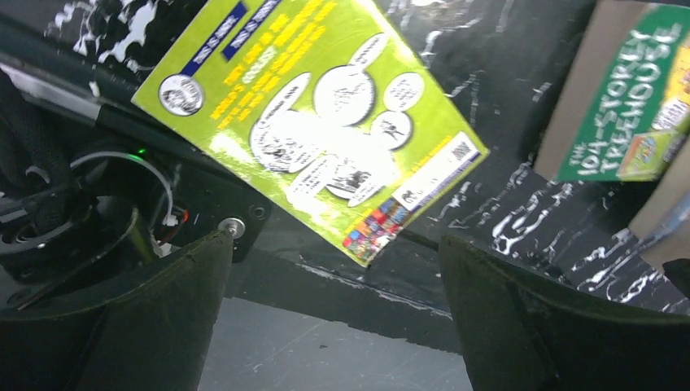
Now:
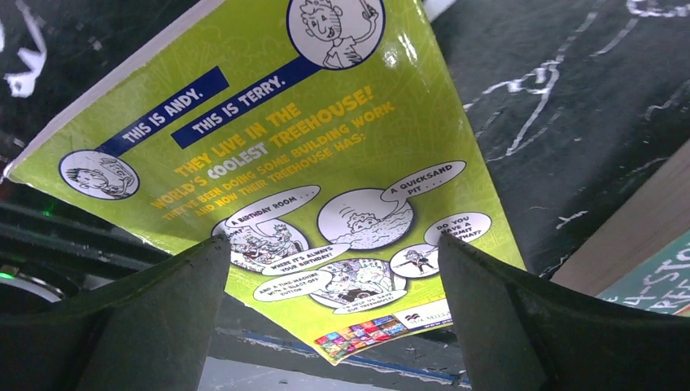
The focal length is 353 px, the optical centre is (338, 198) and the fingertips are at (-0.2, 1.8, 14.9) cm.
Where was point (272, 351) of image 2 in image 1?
[323, 284]
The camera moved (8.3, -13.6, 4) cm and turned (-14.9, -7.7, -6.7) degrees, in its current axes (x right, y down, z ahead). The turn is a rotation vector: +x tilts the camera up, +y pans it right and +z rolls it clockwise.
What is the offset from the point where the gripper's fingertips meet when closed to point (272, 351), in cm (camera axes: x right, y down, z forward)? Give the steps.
Match in image 1: (323, 284)
Lens distortion: small
Corrected for the turn = (323, 284) rotated by (14.9, 7.7, 6.7) degrees = (366, 191)
Parallax in y = 191 - 351 = -160 px
Pixels from centre = 191 - 198 = -7 px
Depth = (focal length * move down - pixels from centre * move ahead) / parallax = (353 * (-13.6) - (-7) * 4) / (-160) = (-4800.8 - (-28)) / (-160) = -4772.8 / (-160) = 29.8 cm
Right of the camera = (x - centre x) * depth / focal length = (272 - 338) * 29.8 / 353 = -5.6 cm
Down from the camera = (y - centre y) * depth / focal length = (351 - 198) * 29.8 / 353 = 12.9 cm
Offset = (right, down, depth) - fingertips = (-5.6, 12.9, 29.8) - (-0.2, 1.8, 14.9) = (-5.4, 11.1, 14.9) cm
Between the fingers? no
